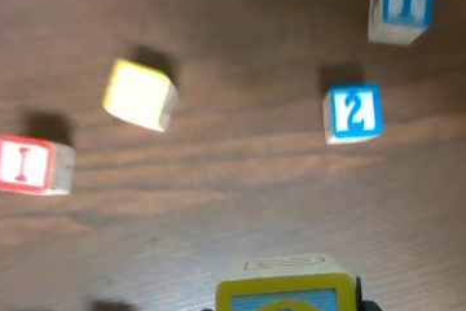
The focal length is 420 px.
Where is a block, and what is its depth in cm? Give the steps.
Pixel: (31, 170)
Edge pixels: (29, 193), (36, 139)
Size in the image = √((36 − 29)² + (193 − 139)²) = 54 px
Physical size ≈ 3.1 cm
Depth = focal length × physical size / size in the image = 420 × 3.1 / 54 = 24.1 cm
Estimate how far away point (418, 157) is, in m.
0.283
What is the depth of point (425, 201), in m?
0.284
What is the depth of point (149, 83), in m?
0.239
